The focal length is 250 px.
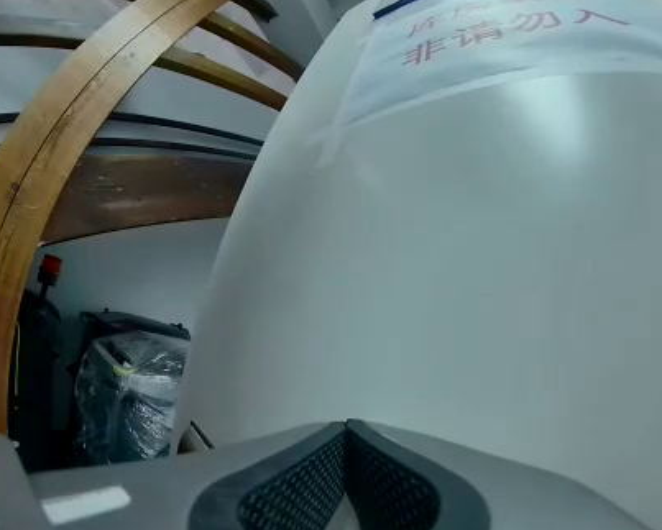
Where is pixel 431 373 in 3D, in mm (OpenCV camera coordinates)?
(38, 41, 84)

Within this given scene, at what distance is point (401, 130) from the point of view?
0.156 meters

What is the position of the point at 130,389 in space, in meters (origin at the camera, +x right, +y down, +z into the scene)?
(-0.620, 0.352, 0.584)

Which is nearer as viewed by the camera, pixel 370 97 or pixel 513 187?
pixel 513 187

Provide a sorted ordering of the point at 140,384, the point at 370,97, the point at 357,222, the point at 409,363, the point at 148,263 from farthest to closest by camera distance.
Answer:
the point at 148,263
the point at 140,384
the point at 370,97
the point at 357,222
the point at 409,363

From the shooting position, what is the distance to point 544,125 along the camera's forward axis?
91 millimetres

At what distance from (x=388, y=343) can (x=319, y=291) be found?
56mm

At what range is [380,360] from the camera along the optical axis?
101 mm

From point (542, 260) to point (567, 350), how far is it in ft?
0.110

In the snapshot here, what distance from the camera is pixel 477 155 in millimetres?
110

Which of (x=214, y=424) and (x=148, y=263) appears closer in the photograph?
(x=214, y=424)

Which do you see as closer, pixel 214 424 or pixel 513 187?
pixel 513 187

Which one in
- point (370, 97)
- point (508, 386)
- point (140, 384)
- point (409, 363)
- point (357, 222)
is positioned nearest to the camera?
point (508, 386)

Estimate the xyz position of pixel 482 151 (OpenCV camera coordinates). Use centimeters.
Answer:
(7.4, -5.9, 10.9)

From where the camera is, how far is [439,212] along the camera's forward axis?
0.367ft

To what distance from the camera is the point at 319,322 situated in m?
0.134

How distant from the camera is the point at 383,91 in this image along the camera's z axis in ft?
0.636

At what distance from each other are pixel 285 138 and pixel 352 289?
0.245 m

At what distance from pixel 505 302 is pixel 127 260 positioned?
2.121 m

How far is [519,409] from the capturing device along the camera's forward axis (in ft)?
0.192

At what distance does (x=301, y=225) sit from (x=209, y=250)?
7.308 feet

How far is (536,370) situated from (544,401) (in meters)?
0.011

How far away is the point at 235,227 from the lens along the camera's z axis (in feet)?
0.928
